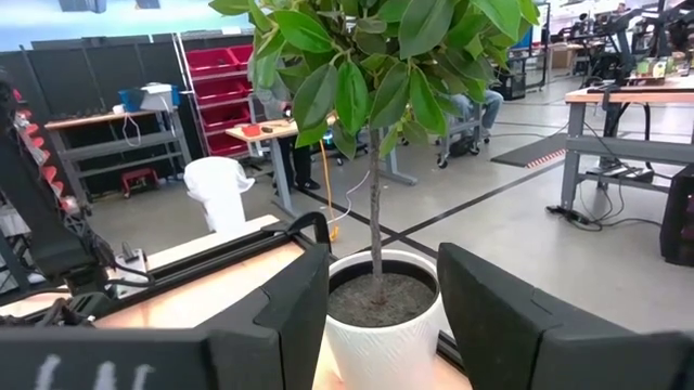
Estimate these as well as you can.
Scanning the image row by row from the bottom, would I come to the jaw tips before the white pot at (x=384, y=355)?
no
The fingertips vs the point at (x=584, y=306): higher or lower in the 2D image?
higher
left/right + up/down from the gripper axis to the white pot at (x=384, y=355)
right by 20 millimeters, down by 179 millimeters
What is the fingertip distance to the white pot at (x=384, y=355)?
approximately 228 millimeters
